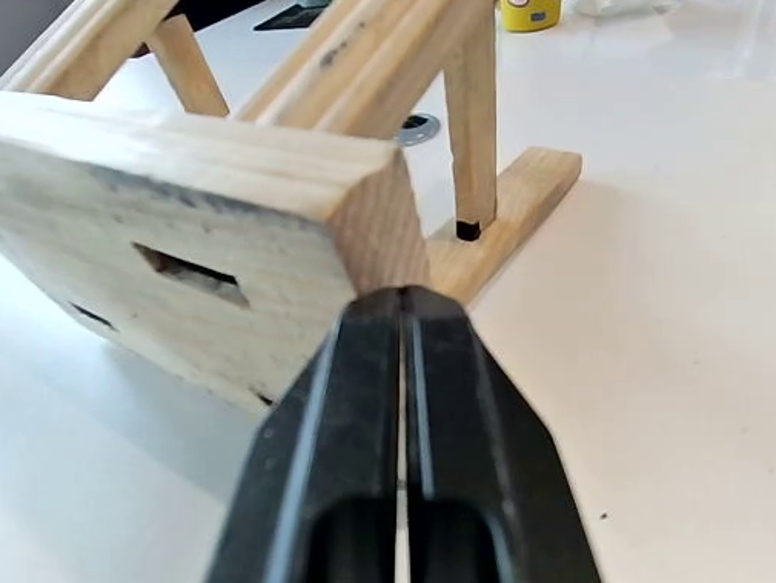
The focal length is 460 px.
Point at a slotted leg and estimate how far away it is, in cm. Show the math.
Location: (174, 43)
Endpoints: (169, 81), (205, 63)
Size in the image = sqrt((205 - 169)^2 + (81 - 63)^2) = 40 px
Actual size: about 2.0 cm
Distance = focal length * actual size / size in the image = 460 * 2.0 / 40 = 23.0 cm
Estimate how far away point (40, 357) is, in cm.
27.0
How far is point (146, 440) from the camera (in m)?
0.215
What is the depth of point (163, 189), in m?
0.094
